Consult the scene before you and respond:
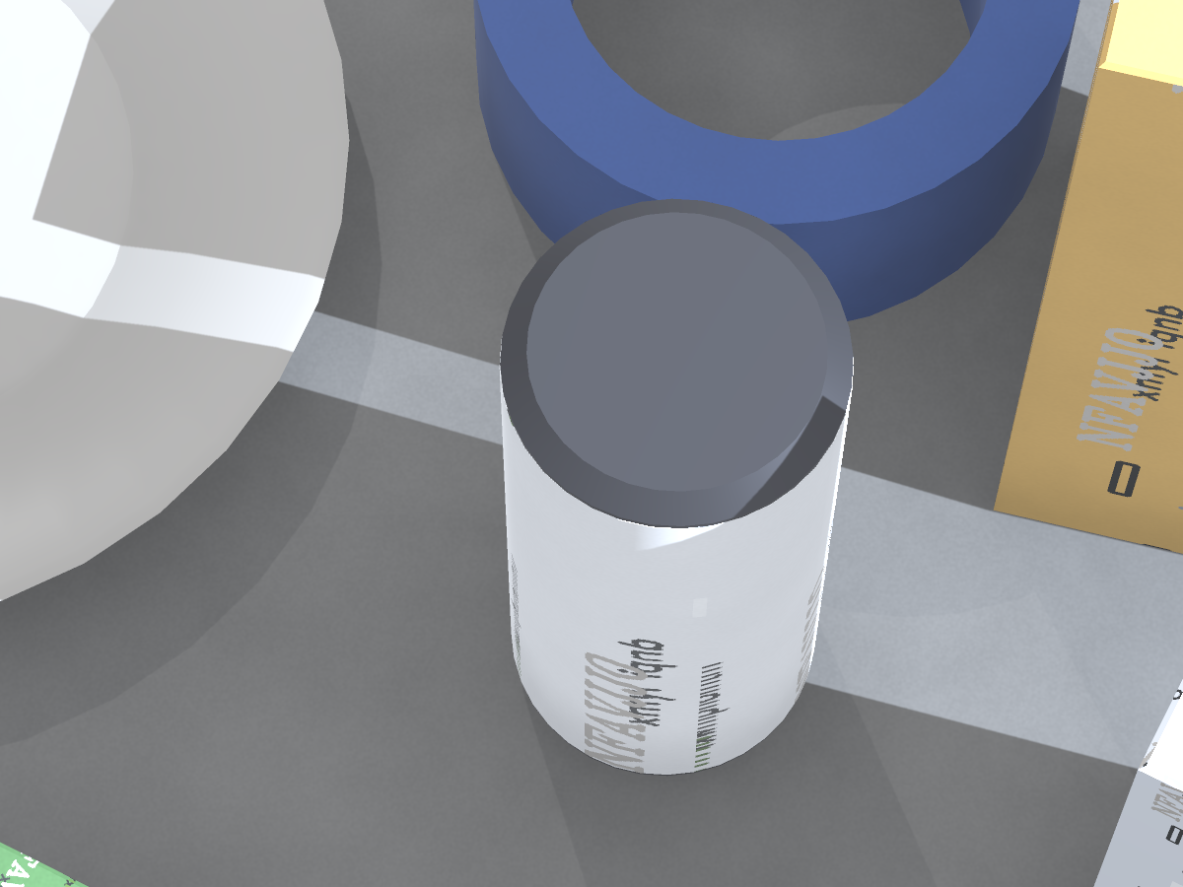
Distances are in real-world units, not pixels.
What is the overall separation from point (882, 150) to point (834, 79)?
6.1 cm

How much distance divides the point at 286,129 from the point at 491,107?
37mm

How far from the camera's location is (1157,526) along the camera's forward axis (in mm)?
818

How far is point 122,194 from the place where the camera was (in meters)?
0.848

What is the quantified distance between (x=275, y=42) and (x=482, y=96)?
3.9 centimetres

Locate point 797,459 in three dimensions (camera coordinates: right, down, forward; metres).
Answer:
(0.030, 0.002, 0.693)

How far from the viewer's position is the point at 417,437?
83.6cm

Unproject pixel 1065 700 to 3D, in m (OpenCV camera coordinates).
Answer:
(0.083, 0.045, 0.818)

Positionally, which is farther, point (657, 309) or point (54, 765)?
point (54, 765)

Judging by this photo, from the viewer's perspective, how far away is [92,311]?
0.840m

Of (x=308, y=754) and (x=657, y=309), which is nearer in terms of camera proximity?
(x=657, y=309)

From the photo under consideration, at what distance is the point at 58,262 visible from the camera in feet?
2.767

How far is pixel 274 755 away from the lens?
81.4 cm

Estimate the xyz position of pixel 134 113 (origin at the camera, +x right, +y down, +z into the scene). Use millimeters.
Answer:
(-83, -60, 853)

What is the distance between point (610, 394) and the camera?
694 mm

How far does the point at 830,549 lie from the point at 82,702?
0.134 m

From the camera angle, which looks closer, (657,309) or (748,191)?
(657,309)

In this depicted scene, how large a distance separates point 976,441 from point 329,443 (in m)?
0.116

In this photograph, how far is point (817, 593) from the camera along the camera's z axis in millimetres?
770

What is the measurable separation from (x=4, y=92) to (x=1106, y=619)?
22.2cm

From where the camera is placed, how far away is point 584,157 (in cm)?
80.3
